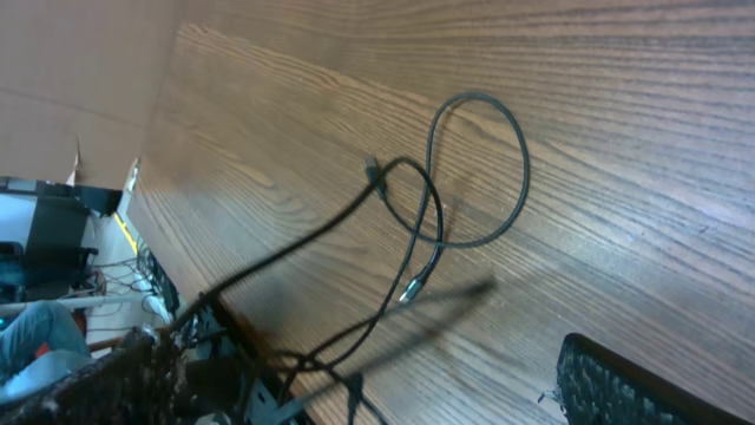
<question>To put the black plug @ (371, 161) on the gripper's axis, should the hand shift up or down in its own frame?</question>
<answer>Down.</answer>
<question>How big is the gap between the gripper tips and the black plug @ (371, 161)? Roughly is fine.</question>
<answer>33 centimetres.</answer>
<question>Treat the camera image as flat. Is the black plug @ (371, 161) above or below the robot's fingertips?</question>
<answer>Above.</answer>
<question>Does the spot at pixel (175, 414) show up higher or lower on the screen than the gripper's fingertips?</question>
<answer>Lower.</answer>
